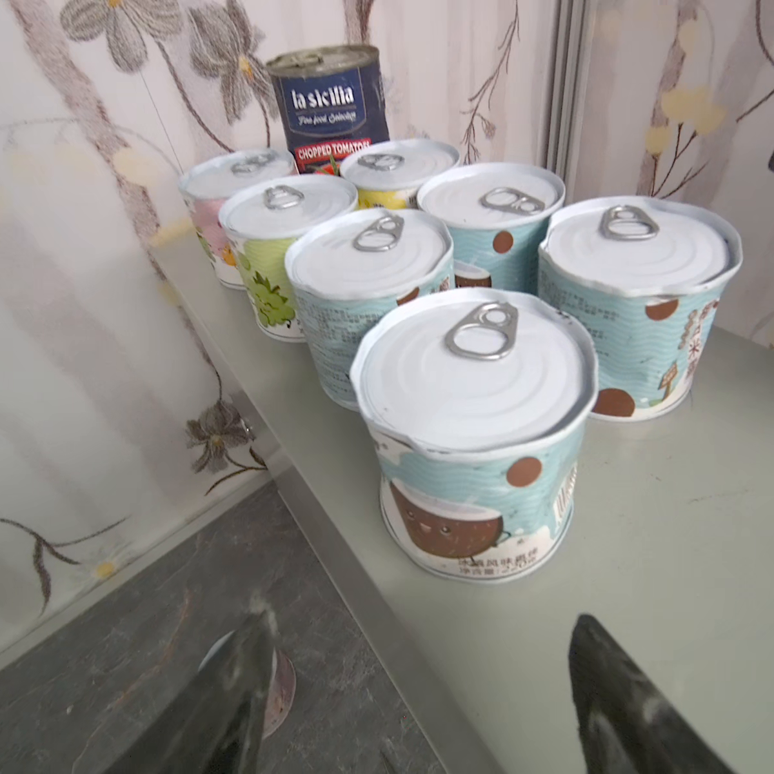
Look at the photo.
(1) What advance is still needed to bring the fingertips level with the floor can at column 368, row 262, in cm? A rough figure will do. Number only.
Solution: 13
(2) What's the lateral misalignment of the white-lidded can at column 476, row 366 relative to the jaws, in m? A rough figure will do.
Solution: right 0.02
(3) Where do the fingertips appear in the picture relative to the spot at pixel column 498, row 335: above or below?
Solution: below
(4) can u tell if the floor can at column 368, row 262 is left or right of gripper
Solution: left
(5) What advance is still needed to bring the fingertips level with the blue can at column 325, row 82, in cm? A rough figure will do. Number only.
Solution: 25
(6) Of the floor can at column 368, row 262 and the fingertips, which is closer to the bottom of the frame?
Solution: the fingertips
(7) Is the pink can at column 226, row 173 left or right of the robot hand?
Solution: left
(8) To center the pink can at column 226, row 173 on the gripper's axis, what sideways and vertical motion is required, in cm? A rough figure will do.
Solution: left 12, up 8
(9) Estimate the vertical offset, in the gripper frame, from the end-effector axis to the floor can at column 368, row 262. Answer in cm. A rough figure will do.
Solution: up 5
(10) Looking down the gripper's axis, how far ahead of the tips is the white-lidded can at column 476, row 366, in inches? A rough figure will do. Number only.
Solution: 2
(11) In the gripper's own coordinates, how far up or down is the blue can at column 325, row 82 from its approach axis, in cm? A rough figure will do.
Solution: up 12
